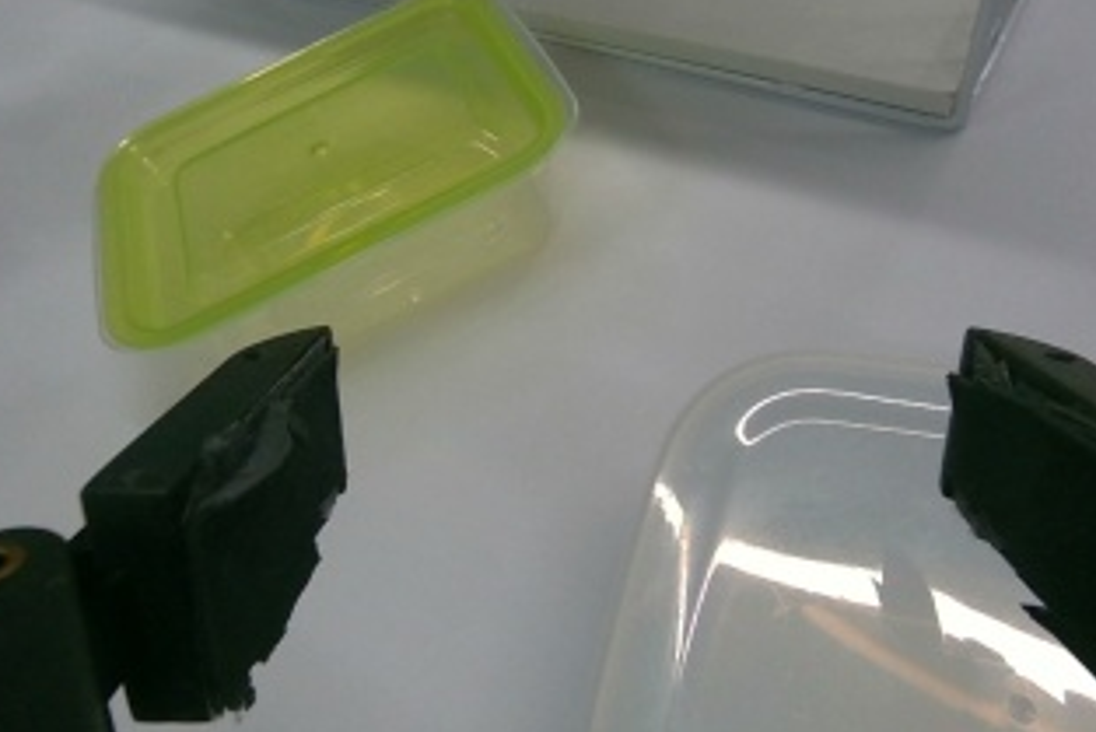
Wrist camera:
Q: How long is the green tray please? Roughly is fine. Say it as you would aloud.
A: Sixteen centimetres.
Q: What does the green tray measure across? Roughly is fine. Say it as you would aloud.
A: Ten centimetres.
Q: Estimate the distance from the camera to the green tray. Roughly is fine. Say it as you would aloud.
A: Thirty centimetres.
